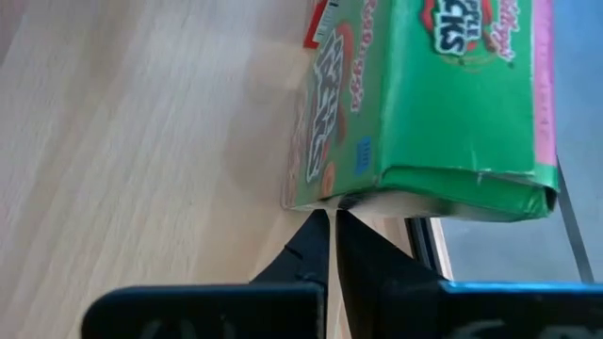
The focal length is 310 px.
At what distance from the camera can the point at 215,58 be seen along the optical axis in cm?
17.5

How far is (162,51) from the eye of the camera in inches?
6.66

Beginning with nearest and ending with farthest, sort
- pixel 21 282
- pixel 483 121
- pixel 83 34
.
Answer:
pixel 483 121
pixel 21 282
pixel 83 34

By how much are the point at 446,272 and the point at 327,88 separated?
302 mm

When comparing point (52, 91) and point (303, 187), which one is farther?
point (52, 91)

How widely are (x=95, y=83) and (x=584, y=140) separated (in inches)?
79.95

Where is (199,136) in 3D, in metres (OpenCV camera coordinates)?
(-0.059, -0.019, 0.166)

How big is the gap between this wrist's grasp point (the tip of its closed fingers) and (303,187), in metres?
0.019

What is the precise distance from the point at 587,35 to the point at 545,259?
1236 mm

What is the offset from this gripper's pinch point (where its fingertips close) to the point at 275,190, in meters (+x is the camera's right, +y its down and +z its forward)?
(-0.028, -0.007, 0.061)

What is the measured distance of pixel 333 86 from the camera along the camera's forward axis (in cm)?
9.6

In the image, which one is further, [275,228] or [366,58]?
[275,228]

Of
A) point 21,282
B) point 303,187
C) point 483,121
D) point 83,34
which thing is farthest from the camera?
point 83,34

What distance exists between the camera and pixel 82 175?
0.151 meters

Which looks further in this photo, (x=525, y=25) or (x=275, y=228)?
(x=275, y=228)

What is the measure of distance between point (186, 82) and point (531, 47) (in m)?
0.158

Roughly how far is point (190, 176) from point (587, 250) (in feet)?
6.244

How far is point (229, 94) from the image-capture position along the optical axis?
0.173 metres

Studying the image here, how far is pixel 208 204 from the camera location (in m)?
0.161

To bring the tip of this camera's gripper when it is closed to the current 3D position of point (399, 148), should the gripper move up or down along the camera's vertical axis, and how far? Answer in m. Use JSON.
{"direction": "up", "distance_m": 0.023}

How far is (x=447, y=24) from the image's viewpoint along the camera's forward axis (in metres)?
0.058

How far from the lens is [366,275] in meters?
0.068

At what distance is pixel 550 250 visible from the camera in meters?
1.395

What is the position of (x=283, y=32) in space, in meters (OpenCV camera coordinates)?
(-0.015, -0.084, 0.186)

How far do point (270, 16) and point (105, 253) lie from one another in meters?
0.159

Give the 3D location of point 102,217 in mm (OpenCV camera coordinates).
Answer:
(-101, 23, 150)

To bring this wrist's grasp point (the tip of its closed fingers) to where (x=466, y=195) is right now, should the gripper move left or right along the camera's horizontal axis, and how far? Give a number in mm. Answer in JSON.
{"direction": "right", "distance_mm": 20}
